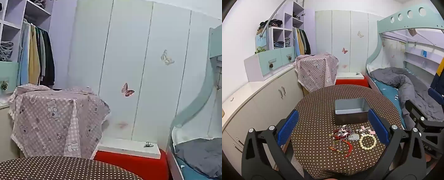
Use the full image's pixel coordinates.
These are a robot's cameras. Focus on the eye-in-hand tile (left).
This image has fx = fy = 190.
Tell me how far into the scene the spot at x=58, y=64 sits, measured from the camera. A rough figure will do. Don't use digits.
One hundred eighty-four centimetres
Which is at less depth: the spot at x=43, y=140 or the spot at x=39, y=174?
The spot at x=39, y=174
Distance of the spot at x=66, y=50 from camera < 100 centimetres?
No
